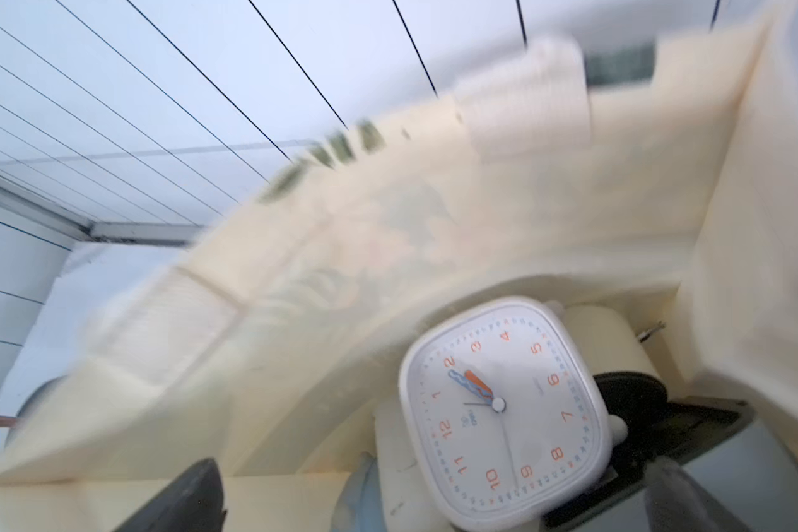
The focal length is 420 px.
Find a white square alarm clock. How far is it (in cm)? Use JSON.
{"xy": [507, 413], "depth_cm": 18.2}
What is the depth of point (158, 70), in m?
0.29
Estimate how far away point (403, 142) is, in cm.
15.0
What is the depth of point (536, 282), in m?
0.22
